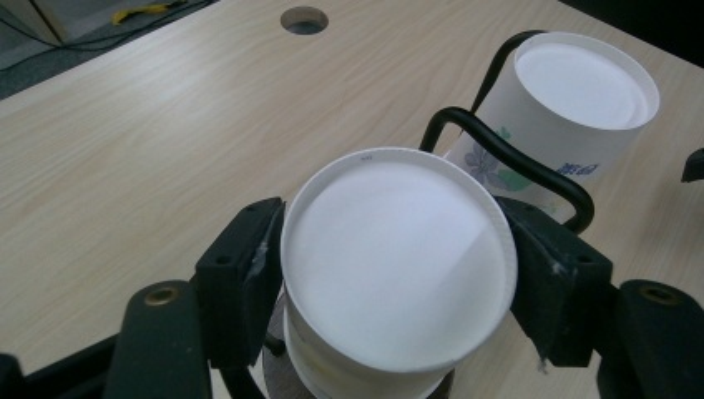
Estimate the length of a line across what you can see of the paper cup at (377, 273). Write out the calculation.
Actual size ≈ 5.0 cm
Edges: (284, 273), (515, 273)
Size in the image = 515 - 284 = 231 px
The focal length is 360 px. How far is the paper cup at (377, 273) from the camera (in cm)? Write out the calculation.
Distance from the camera = focal length × actual size / size in the image = 360 × 5.0 / 231 = 7.8 cm
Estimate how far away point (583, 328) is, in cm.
7.0
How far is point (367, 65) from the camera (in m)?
0.340
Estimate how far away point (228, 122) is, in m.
0.293
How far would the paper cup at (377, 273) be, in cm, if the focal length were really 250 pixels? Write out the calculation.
Distance from the camera = focal length × actual size / size in the image = 250 × 5.0 / 231 = 5.4 cm
